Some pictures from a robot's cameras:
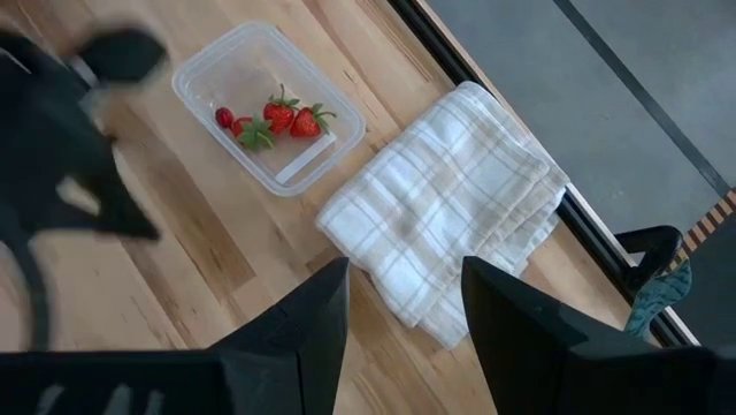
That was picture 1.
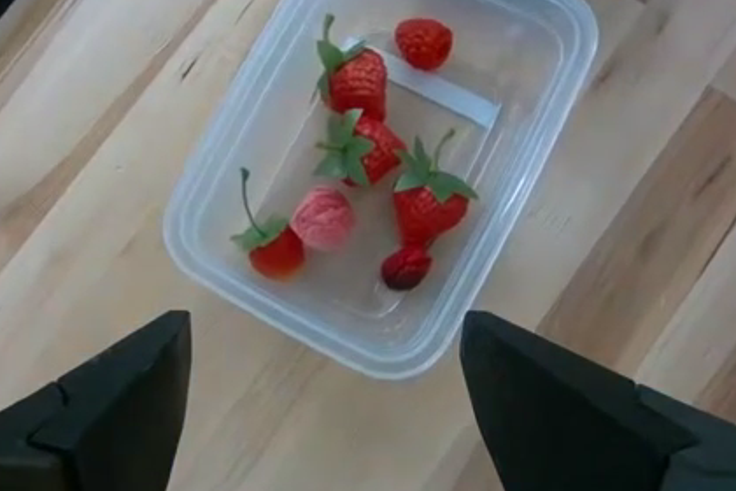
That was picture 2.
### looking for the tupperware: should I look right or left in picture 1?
Left.

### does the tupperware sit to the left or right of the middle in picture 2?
Right.

